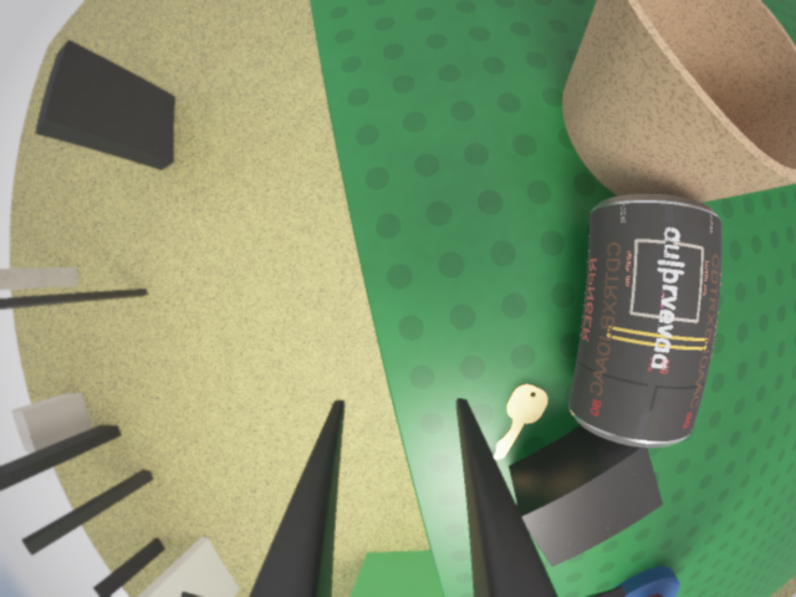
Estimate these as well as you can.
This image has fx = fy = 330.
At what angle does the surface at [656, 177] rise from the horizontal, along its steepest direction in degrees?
87 deg
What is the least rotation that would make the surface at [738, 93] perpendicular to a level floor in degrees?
3 deg
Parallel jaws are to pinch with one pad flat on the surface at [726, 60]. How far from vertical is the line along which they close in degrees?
87 deg
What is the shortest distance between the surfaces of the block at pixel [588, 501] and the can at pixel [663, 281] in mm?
7 mm
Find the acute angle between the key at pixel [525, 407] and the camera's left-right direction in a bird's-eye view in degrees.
67 deg
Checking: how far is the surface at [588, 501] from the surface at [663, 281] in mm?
115 mm
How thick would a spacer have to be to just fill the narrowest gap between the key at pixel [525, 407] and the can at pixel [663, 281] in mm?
16 mm
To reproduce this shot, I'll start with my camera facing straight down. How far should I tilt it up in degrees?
11 deg
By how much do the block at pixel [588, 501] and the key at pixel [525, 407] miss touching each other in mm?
9 mm
